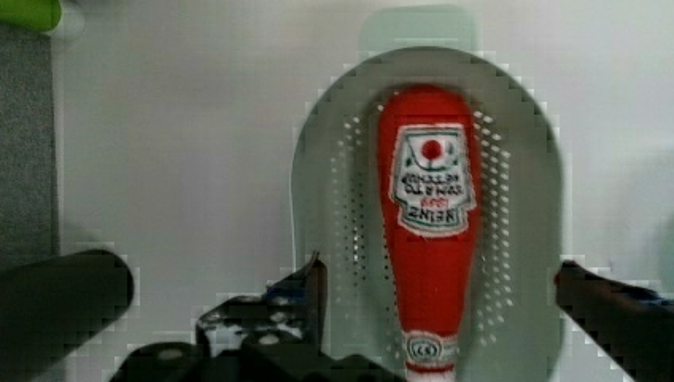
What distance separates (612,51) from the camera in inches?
13.71

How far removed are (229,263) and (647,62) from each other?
33.1cm

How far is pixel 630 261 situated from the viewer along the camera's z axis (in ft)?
1.15

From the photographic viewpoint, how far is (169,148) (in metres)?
0.36

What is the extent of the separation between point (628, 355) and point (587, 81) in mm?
266

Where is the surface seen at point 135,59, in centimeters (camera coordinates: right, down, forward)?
(-15.4, -9.3, 36.3)

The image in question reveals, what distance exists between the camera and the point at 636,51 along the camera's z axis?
13.70 inches

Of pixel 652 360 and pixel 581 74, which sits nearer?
pixel 652 360

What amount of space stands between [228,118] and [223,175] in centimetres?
4.3

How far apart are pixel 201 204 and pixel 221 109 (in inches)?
2.84

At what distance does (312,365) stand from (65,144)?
1.087 ft

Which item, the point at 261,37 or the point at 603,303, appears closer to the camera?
the point at 603,303

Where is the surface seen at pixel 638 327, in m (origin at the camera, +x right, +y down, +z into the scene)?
(0.076, 0.036, 0.127)

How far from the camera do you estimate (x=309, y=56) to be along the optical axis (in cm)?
36.6

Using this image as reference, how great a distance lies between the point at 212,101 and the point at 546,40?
0.24m

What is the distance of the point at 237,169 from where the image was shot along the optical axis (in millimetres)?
361

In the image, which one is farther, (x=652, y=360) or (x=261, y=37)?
(x=261, y=37)

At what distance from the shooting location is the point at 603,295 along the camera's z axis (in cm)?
14.3

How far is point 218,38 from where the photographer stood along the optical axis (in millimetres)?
367

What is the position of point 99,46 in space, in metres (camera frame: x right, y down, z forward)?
(-0.180, -0.102, 0.362)

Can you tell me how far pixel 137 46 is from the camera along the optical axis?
364mm
